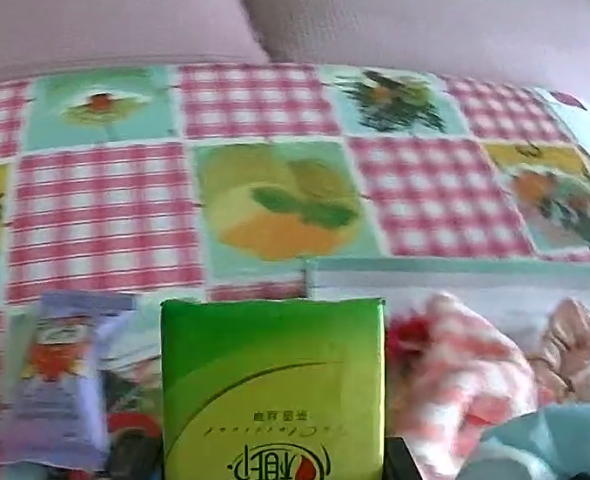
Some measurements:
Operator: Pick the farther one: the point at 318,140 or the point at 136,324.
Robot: the point at 318,140
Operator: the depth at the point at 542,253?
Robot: 0.382 m
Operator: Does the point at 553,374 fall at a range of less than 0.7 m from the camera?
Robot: yes
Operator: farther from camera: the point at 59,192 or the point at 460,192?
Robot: the point at 460,192
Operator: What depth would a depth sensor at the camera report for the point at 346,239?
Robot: 0.355 m
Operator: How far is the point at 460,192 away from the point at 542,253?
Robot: 0.079 m
